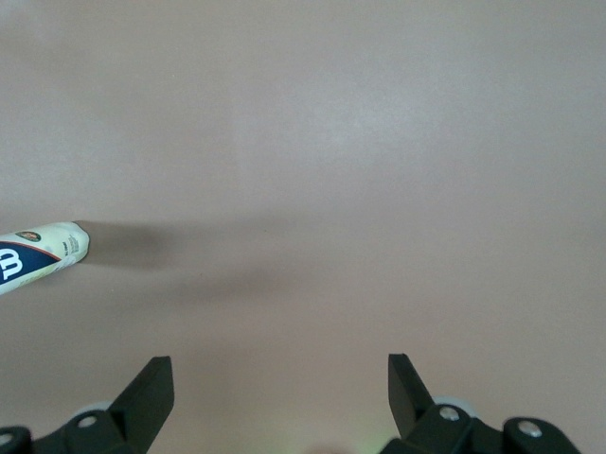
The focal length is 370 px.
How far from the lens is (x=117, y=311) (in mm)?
652

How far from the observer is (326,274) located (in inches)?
25.24

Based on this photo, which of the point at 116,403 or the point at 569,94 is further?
the point at 569,94

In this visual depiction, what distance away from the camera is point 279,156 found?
0.606 meters

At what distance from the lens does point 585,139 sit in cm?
60.2

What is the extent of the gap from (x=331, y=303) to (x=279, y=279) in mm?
102

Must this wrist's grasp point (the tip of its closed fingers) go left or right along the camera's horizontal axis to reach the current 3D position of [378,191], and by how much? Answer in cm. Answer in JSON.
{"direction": "right", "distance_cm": 13.4}

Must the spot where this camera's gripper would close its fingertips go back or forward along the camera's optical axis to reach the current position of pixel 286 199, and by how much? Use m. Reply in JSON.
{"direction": "forward", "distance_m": 0.454}

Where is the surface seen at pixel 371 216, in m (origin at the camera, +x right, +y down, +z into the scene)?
(0.113, -0.021, 0.623)

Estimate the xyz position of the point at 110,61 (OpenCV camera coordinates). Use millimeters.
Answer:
(-311, -268, 579)

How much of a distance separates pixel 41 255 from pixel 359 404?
1.905ft

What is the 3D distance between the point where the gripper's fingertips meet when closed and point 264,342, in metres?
0.524

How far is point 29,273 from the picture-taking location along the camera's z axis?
1.593ft

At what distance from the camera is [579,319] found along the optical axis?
2.153 feet

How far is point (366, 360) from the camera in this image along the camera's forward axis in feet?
2.196

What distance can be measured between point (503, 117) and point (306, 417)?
63.6cm

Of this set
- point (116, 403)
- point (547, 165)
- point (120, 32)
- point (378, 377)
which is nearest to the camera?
point (116, 403)

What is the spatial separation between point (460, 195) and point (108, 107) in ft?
1.970

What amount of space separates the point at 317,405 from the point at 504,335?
366 mm

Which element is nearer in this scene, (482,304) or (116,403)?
(116,403)

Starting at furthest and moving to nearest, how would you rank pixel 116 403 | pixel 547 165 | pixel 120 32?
pixel 547 165 → pixel 120 32 → pixel 116 403

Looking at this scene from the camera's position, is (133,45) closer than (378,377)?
Yes

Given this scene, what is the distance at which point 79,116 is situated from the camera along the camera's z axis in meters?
0.594

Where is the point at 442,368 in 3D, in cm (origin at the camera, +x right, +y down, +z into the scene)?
(25.4, 25.9, 67.3)

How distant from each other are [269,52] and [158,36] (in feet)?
0.578

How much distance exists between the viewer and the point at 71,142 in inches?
23.64

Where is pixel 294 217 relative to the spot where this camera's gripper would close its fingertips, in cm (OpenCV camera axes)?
(-0.6, -7.9, 45.9)
